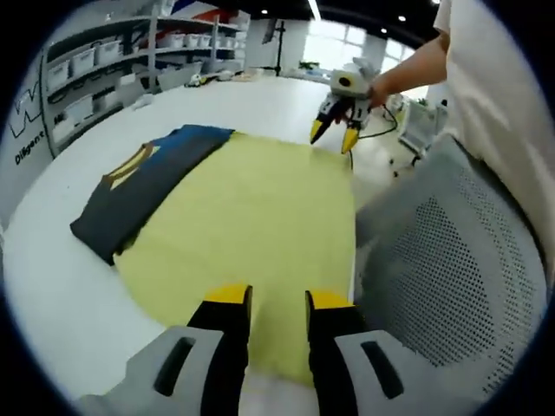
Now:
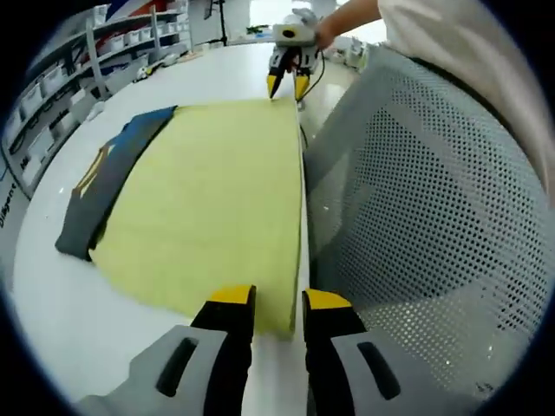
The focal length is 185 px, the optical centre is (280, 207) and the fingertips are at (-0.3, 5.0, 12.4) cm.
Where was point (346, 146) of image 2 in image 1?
[395, 221]
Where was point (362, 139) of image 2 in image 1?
[410, 219]
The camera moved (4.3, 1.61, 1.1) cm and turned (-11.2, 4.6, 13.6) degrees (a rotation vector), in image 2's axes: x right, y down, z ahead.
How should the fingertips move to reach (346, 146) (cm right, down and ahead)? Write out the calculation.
Match in image 1: (395, 221)
Lens distortion: too large to triangulate
Depth by eye ≈ 16.6 cm
Right of the camera ≈ 6.4 cm
Down from the camera ≈ -6.0 cm
From the fingertips = (right, down, depth) - fingertips = (6.4, -6.0, 16.6) - (-0.3, 5.0, 12.4) = (6.7, -11.0, 4.2) cm
Between the fingers? no
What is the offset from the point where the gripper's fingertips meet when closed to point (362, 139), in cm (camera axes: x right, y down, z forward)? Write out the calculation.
Match in image 1: (410, 219)
Lens distortion: too large to triangulate
Depth by eye ≈ 14.7 cm
Right of the camera ≈ 7.3 cm
Down from the camera ≈ -6.1 cm
From the fingertips = (right, down, depth) - fingertips = (7.3, -6.1, 14.7) - (-0.3, 5.0, 12.4) = (7.6, -11.1, 2.3) cm
Between the fingers? no
